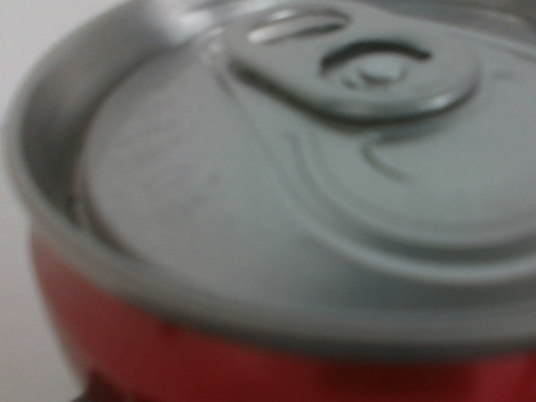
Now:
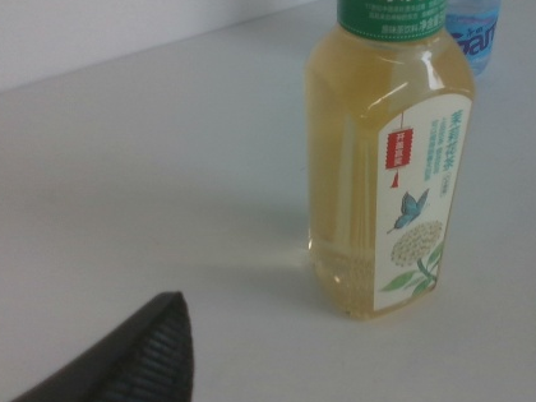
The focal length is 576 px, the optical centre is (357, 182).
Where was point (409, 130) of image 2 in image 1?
out of view
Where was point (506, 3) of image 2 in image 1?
out of view
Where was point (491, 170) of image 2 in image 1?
out of view
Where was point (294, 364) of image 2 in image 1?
out of view
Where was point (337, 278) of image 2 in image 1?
out of view
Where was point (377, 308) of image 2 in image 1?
out of view
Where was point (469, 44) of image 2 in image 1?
out of view
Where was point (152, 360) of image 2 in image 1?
on the gripper
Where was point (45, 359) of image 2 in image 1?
out of view
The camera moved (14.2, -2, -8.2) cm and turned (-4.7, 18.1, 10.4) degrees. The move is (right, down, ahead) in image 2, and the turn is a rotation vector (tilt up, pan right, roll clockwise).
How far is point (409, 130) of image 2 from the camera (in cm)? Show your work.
Same point in image 1: out of view, so can't triangulate
Depth by eye: about 20.7 cm
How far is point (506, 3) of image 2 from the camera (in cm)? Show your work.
Same point in image 1: out of view, so can't triangulate
Depth by eye: about 61.0 cm
